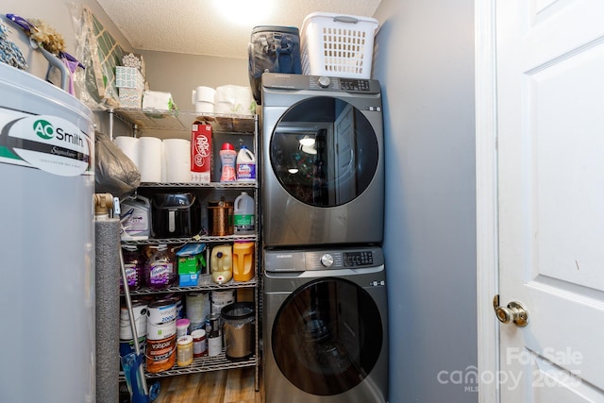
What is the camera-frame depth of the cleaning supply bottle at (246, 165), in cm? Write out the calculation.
Edges: (244, 145), (244, 181)
Actual size across the line of sight ≈ 25.0 cm
Apparent size = 181 − 145 = 36 px
Focal length ≈ 230 px
Depth = focal length × actual size / apparent size = 230 × 25.0 / 36 = 159.7 cm
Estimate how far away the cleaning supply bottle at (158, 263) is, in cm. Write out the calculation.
Edges: (160, 244), (160, 289)
Actual size across the line of sight ≈ 29.3 cm
Apparent size = 289 − 244 = 45 px
Depth = focal length × actual size / apparent size = 230 × 29.3 / 45 = 149.8 cm
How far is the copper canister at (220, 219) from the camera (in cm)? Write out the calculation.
Edges: (222, 197), (222, 236)
Actual size across the line of sight ≈ 28.2 cm
Apparent size = 236 − 197 = 39 px
Depth = focal length × actual size / apparent size = 230 × 28.2 / 39 = 166.3 cm
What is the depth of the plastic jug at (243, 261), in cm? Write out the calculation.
Edges: (243, 240), (243, 282)
Actual size across the line of sight ≈ 28.4 cm
Apparent size = 282 − 240 = 42 px
Depth = focal length × actual size / apparent size = 230 × 28.4 / 42 = 155.5 cm
